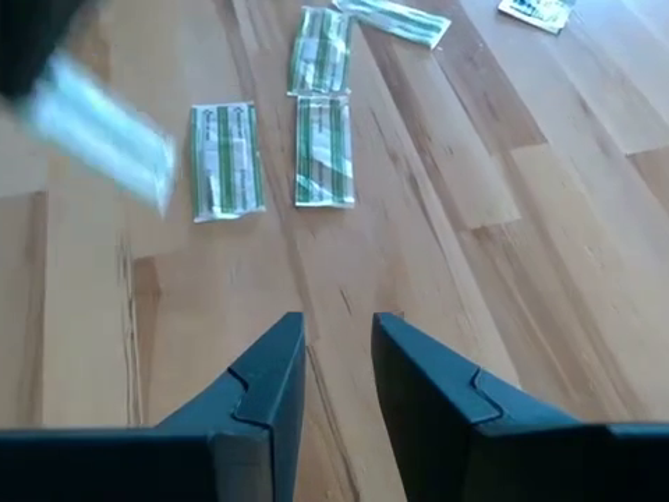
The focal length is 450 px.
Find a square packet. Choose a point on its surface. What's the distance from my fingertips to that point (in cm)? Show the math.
Where the fingertips would meet: at (345, 329), depth ≈ 10.9 cm
Square packet: at (226, 161), depth ≈ 27.5 cm
Ahead = object depth - fingertip depth = 27.5 - 10.9 = 16.6 cm
Right of the fingertips ≈ -5.6 cm
Down from the fingertips ≈ -7.4 cm
Total distance = √(ahead² + right² + down²) = √(16.6² + (-5.6)² + (-7.4)²) = 19.0 cm
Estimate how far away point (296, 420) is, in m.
0.084
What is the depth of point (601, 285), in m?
0.245
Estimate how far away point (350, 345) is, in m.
0.225
